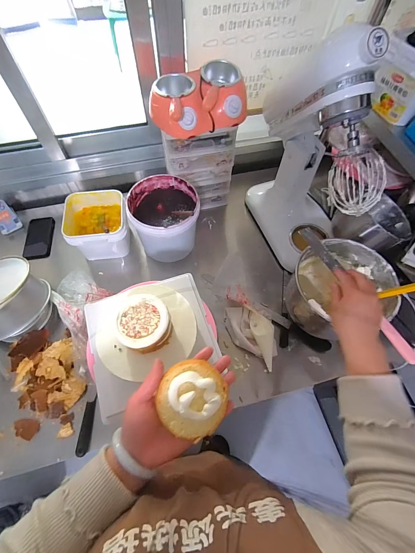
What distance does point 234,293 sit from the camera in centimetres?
72.8

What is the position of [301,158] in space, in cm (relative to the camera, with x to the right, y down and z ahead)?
(26.2, -32.8, 73.1)

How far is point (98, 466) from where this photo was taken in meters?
0.337

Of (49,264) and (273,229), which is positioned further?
(49,264)

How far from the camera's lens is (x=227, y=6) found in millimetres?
634

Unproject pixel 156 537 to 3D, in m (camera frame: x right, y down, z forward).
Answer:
(-0.053, 0.269, 0.271)

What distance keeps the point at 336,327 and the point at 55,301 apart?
697 millimetres

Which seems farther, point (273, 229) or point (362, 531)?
point (273, 229)

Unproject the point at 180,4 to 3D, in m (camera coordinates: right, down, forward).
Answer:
(-0.062, -0.623, 0.603)

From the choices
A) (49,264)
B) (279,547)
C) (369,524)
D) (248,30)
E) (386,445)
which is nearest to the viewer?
(279,547)

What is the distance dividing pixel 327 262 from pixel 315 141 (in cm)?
34.0

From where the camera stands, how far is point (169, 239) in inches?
29.53

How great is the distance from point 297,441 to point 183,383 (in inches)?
45.04

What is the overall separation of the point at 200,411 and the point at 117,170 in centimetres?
91.7

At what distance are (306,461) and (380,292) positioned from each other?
3.198 feet

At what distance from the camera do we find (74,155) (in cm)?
86.0

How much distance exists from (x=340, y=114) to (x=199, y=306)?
0.521 metres

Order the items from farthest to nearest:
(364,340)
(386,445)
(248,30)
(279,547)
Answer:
(248,30) > (364,340) > (386,445) > (279,547)

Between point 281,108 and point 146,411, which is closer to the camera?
point 146,411

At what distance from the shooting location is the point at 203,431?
0.343m

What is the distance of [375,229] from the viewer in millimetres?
728

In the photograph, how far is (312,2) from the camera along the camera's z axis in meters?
0.664

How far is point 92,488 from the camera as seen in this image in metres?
0.326
